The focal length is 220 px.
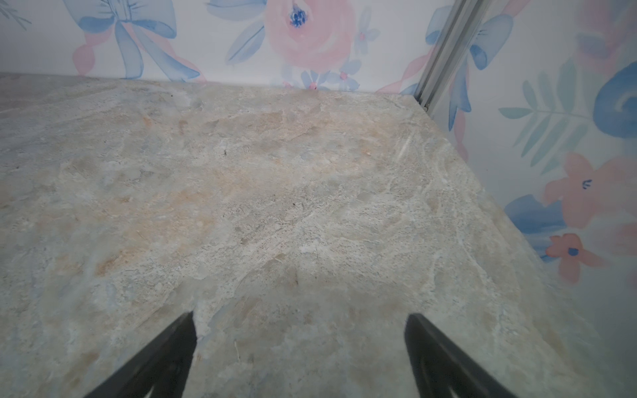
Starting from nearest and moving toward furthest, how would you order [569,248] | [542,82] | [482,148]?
[569,248] < [542,82] < [482,148]

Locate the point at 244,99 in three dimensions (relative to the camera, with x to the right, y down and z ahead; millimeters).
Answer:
(-93, -142, 342)

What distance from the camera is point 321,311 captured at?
0.544 feet

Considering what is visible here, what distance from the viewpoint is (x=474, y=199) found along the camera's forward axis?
0.258 meters

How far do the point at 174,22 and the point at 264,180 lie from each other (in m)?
0.292

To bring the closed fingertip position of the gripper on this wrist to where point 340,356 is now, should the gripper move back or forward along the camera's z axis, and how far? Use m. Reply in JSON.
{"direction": "forward", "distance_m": 0.055}

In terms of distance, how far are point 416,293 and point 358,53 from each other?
38.5 cm

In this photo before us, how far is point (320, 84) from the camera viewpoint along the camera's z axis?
42.8 centimetres

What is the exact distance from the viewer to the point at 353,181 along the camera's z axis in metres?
0.255

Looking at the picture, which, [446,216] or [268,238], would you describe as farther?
[446,216]

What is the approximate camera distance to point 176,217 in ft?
0.665

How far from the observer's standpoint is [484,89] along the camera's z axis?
342 mm

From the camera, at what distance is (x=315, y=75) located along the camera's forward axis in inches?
16.42

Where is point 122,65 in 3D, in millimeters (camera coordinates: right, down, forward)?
(-297, -204, 364)

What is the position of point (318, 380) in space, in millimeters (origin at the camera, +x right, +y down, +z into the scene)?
(9, 107, 141)

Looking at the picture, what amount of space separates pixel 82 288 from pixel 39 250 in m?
0.053

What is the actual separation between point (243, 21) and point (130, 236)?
340mm

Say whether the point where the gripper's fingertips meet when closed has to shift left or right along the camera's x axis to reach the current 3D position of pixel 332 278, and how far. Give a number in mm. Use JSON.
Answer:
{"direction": "right", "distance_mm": 22}

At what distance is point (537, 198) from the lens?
0.274 m

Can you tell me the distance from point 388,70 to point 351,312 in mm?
422

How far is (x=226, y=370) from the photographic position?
0.455 ft

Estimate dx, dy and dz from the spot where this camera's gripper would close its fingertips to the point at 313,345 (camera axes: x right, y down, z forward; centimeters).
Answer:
(0.5, 4.3, 5.7)

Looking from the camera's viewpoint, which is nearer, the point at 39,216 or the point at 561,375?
the point at 561,375

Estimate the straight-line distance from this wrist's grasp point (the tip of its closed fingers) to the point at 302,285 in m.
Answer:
0.082

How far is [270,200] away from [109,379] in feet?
0.561

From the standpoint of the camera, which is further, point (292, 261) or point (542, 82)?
point (542, 82)

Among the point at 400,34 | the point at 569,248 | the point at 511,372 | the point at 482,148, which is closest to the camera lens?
the point at 511,372
